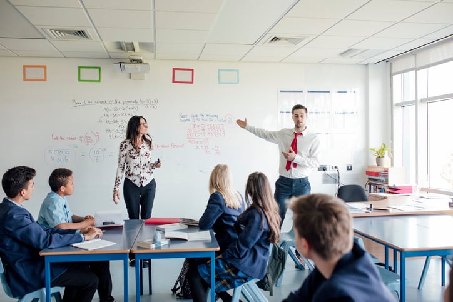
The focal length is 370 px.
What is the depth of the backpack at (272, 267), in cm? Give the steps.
Endpoints: (282, 248), (264, 290)
Physical span ≈ 31.1 cm
Span in the image = sqrt((282 - 264)^2 + (290 - 248)^2) = 46 px
Depth = focal length * physical span / span in the image = 370 * 31.1 / 46 = 250.2 cm
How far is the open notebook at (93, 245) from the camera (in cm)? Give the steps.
Endpoints: (71, 245), (115, 243)
Physical span ≈ 28.4 cm
Span in the image = sqrt((115 - 71)^2 + (245 - 243)^2) = 44 px
Depth = focal length * physical span / span in the image = 370 * 28.4 / 44 = 238.8 cm
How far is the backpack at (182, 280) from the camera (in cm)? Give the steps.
Endpoints: (185, 259), (188, 299)
Physical span ≈ 34.6 cm
Span in the image = sqrt((188 - 185)^2 + (299 - 259)^2) = 40 px
Depth = focal length * physical span / span in the image = 370 * 34.6 / 40 = 320.1 cm
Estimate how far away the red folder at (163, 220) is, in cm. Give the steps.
Endpoints: (145, 221), (181, 221)
Physical span ≈ 31.1 cm
Span in the image = 181 - 145 = 36 px
Depth = focal length * physical span / span in the image = 370 * 31.1 / 36 = 319.6 cm
